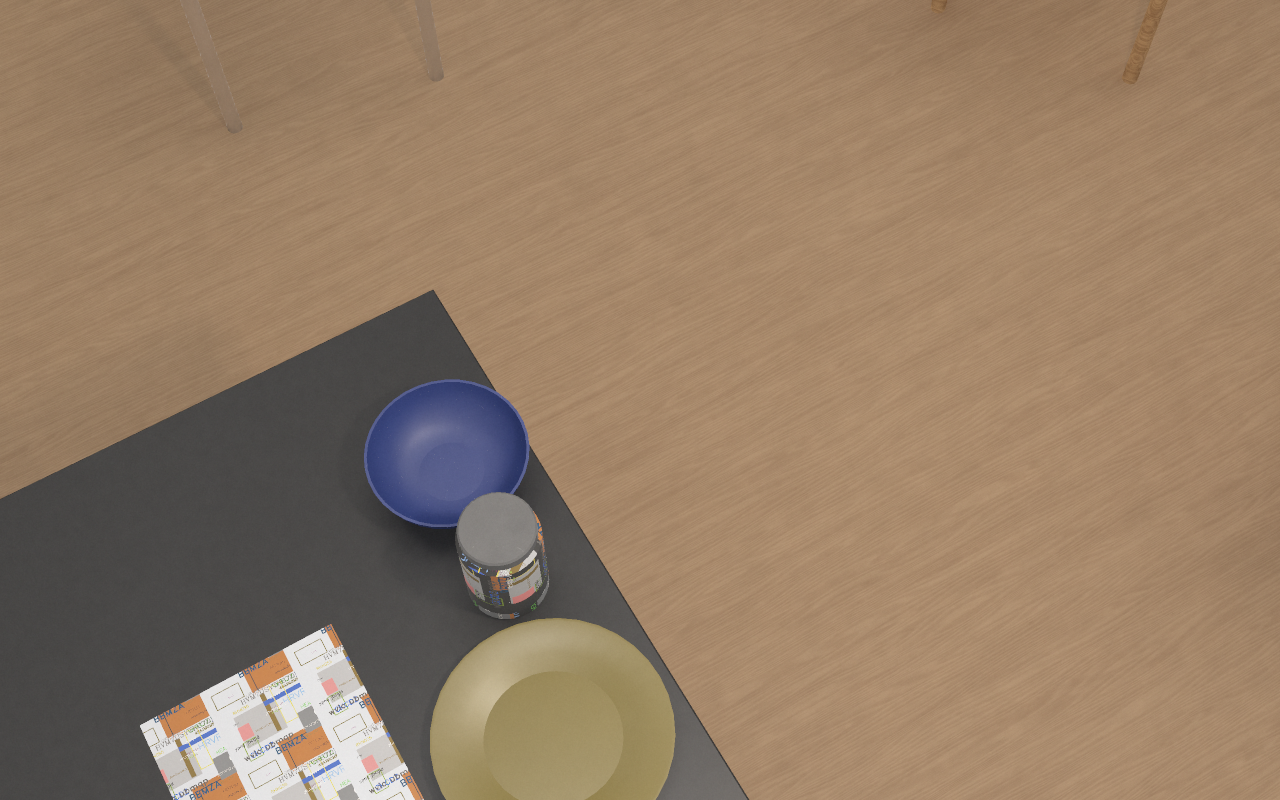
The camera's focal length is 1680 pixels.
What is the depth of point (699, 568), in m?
2.634
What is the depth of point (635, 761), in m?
1.630
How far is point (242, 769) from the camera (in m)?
1.641
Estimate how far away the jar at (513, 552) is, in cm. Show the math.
Actual size ≈ 8.1 cm
Edge pixels: (461, 565), (543, 545)
Size in pixels = √((543 - 461)² + (565 - 545)²) = 84 px
Distance from the camera = focal length × actual size / size in pixels = 1680 × 8.1 / 84 = 162.0 cm
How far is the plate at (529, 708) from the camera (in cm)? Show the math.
Actual size ≈ 23.3 cm
Edge pixels: (434, 708), (671, 708)
Size in pixels = 671 - 434 = 237 px
Distance from the camera = focal length × actual size / size in pixels = 1680 × 23.3 / 237 = 165.2 cm
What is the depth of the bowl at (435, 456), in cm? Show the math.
Actual size ≈ 17.2 cm
Edge pixels: (374, 493), (515, 409)
Size in pixels = √((515 - 374)² + (493 - 409)²) = 164 px
Distance from the camera = focal length × actual size / size in pixels = 1680 × 17.2 / 164 = 176.2 cm
